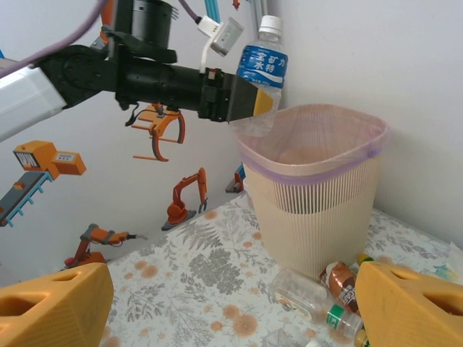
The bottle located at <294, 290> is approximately 7 centimeters in width.
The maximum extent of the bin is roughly 37 centimeters.
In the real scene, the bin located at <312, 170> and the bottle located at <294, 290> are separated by 26 centimeters, point to point.
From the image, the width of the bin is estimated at 25 centimeters.
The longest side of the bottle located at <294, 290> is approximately 18 centimeters.
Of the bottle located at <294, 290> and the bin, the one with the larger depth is the bottle.
